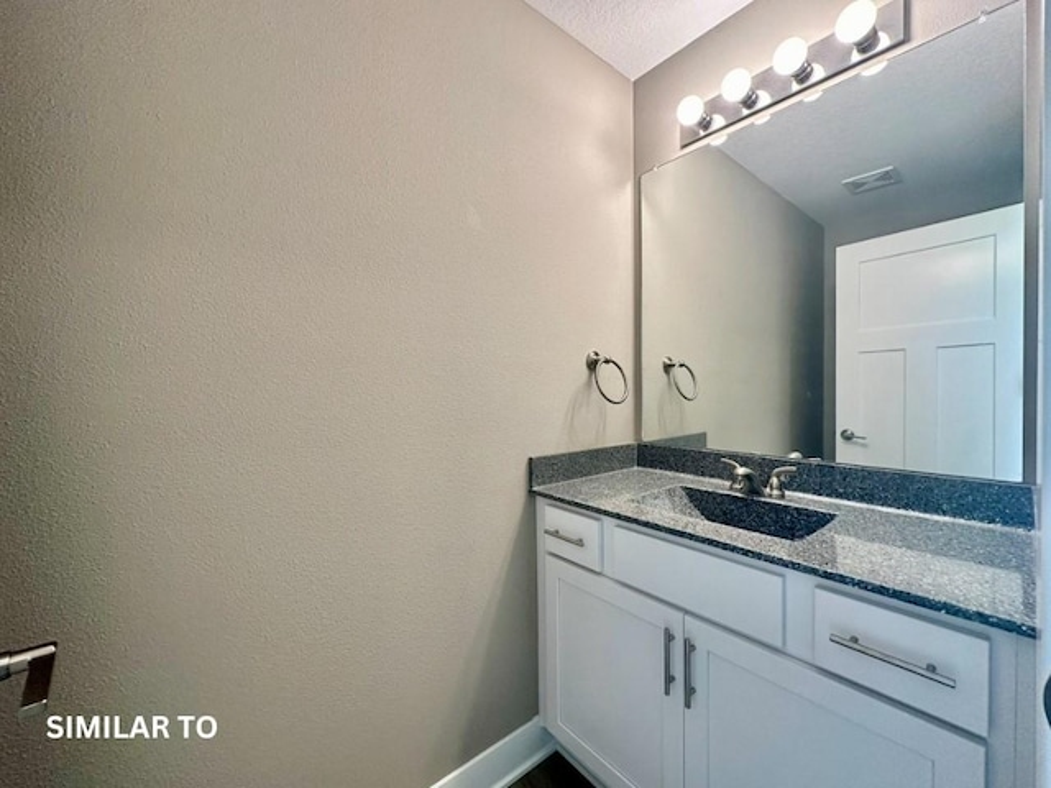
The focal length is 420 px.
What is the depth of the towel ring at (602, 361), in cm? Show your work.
Edges: (593, 350), (618, 405)
Actual span ≈ 22.8 cm
Apparent span = √((618 − 593)² + (405 − 350)²) = 60 px
Distance = focal length × actual span / apparent span = 420 × 22.8 / 60 = 159.6 cm
